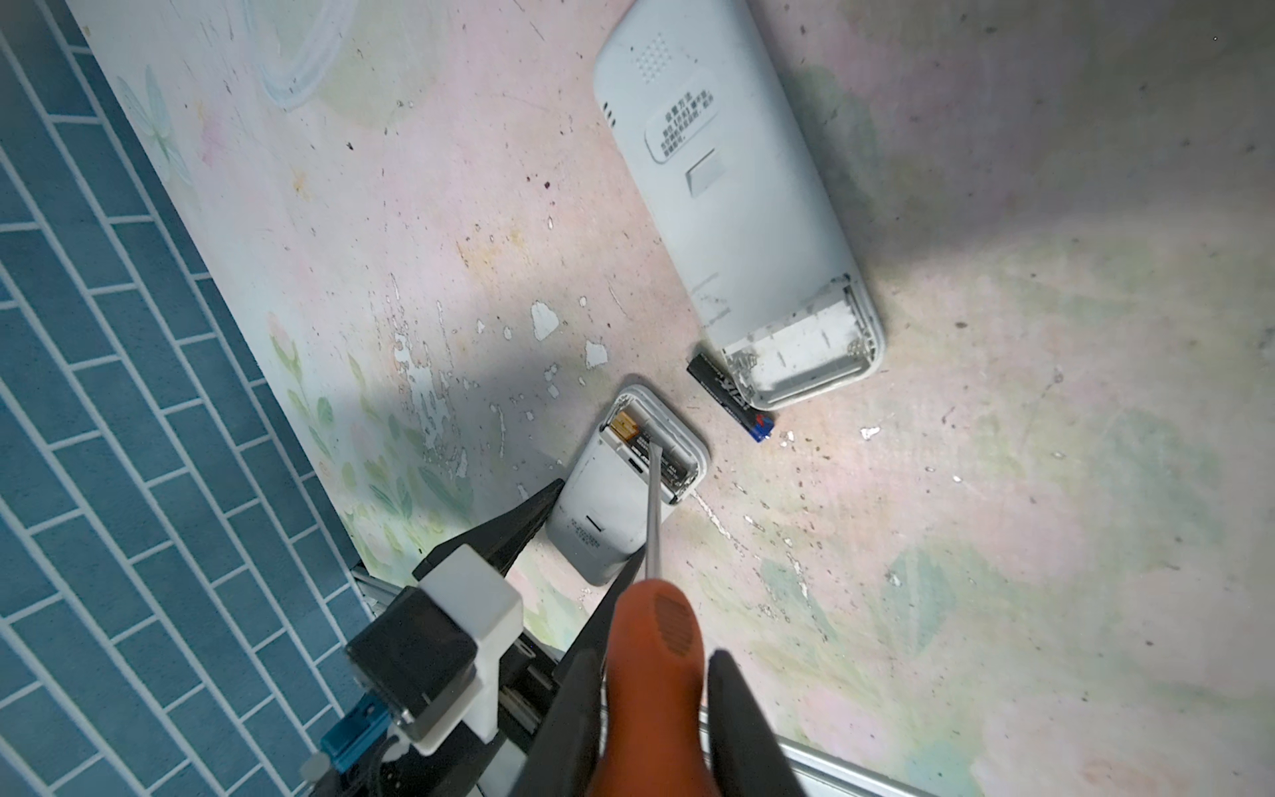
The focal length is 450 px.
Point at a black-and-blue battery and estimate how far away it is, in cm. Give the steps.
Position in the image: (731, 397)
Edge pixels: (694, 357), (770, 433)
Size in the image = sqrt((770 - 694)^2 + (433 - 357)^2) = 107 px
Real size: about 4.2 cm
Distance = focal length * real size / size in the image = 450 * 4.2 / 107 = 17.7 cm
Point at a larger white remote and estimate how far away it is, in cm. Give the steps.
Position in the image: (731, 192)
Edge pixels: (657, 228), (813, 162)
Size in the image = sqrt((813 - 657)^2 + (228 - 162)^2) = 169 px
Real size: about 5.4 cm
Distance = focal length * real size / size in the image = 450 * 5.4 / 169 = 14.4 cm
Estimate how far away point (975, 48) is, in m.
0.12
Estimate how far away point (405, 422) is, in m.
0.37
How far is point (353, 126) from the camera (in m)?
0.26
